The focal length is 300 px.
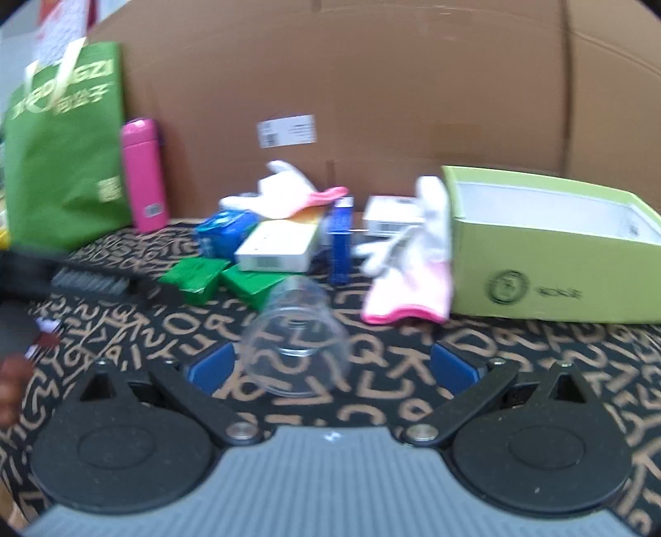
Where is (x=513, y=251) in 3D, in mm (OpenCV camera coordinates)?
(134, -13, 200)

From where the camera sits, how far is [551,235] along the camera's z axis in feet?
0.599

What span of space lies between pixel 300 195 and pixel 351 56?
19.6 cm

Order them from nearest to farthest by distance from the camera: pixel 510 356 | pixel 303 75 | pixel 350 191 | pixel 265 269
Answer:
pixel 510 356 < pixel 265 269 < pixel 303 75 < pixel 350 191

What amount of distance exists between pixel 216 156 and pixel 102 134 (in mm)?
241

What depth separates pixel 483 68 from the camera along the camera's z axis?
28.9 centimetres

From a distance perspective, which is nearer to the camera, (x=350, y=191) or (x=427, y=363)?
(x=427, y=363)

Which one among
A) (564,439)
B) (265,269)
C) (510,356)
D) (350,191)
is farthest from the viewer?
(350,191)

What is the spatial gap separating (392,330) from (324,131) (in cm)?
28.5

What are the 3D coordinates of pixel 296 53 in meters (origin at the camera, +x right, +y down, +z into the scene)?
(-0.048, -0.287, 0.335)

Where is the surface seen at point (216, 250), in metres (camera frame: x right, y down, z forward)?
(-0.125, -0.019, 0.317)

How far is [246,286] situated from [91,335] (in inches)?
7.02

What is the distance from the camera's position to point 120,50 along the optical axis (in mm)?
366

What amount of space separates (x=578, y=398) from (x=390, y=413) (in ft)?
0.416

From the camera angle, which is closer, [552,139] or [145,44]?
[552,139]

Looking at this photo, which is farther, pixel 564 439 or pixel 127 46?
pixel 127 46

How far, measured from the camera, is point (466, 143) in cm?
34.8

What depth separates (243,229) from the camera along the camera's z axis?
0.317 meters

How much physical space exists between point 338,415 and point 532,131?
39.8 cm

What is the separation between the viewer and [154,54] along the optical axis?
366 millimetres

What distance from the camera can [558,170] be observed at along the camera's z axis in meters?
0.324

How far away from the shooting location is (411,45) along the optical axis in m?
0.298

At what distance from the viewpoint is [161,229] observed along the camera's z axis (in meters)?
0.469
